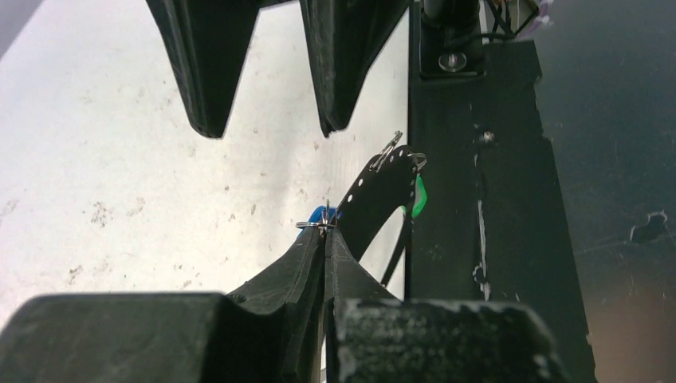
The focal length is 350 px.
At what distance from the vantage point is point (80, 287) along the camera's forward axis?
14.19 inches

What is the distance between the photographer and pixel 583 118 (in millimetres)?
334

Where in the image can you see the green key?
(418, 197)

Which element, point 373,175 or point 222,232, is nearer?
point 373,175

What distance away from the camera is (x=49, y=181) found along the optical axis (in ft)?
1.443

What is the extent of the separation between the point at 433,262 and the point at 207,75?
24.0 centimetres

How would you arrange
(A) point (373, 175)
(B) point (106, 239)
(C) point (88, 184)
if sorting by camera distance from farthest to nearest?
(C) point (88, 184)
(B) point (106, 239)
(A) point (373, 175)

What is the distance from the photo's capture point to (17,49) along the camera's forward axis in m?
0.603

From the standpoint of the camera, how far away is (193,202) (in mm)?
380

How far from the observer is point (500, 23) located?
411 millimetres

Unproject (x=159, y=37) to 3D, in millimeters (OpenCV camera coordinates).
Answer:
(-276, -249, 536)

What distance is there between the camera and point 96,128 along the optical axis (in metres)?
0.468

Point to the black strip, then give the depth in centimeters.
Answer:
(478, 239), 30.3 centimeters

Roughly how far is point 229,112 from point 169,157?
0.313m

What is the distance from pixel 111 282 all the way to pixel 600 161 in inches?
19.43

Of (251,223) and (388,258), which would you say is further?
(251,223)

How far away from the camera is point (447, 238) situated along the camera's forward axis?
0.309 meters

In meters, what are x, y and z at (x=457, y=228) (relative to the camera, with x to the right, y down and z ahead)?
(0.110, 0.030, 0.311)

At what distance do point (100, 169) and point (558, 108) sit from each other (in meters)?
0.531
